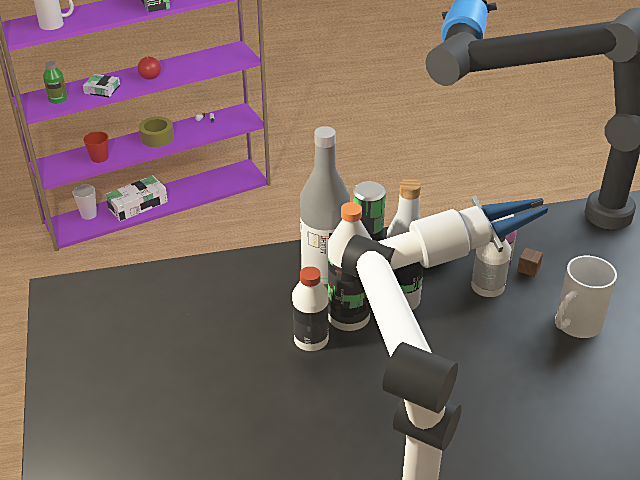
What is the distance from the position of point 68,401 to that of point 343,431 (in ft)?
1.310

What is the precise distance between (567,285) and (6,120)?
2.715 meters

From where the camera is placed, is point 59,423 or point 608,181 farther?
point 608,181

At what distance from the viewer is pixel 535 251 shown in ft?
4.883

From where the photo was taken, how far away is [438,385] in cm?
89.9

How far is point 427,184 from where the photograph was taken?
10.319ft

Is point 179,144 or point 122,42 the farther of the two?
point 122,42

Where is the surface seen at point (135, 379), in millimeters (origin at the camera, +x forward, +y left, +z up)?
(1318, 273, -206)

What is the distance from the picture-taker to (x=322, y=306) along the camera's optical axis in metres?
1.309

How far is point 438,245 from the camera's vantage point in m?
1.213

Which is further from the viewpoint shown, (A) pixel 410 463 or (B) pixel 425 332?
(B) pixel 425 332

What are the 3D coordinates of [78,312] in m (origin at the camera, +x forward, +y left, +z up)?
(1.426, 0.386, -0.116)

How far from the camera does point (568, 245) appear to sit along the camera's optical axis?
5.079 feet

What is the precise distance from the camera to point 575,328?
1.370m

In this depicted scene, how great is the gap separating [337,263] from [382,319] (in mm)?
279

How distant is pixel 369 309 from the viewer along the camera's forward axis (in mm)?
1393

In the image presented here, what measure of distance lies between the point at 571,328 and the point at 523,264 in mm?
151
